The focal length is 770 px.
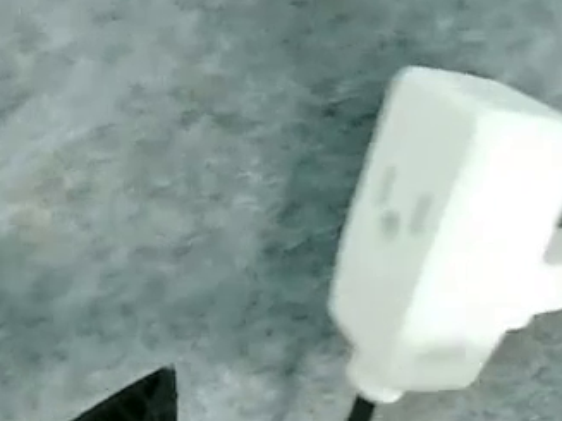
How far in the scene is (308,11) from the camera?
0.135 metres

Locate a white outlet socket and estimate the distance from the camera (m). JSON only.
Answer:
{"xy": [452, 253], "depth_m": 0.123}

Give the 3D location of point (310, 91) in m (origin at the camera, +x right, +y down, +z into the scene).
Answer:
(0.005, -0.021, 0.140)

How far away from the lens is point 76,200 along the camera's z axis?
14.3 centimetres

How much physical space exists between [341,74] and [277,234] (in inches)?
1.24

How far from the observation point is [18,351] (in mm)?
153

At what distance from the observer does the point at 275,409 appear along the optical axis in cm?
16.3

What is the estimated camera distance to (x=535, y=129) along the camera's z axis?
0.118 m

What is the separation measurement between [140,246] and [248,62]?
40 millimetres

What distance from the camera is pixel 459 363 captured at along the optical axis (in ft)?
0.439

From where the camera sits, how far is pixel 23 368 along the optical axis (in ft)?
0.509

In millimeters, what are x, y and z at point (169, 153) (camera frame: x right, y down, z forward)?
(-20, -10, 142)

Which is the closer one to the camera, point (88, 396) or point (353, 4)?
point (353, 4)

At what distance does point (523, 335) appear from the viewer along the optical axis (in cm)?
16.0

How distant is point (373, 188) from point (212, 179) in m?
0.029
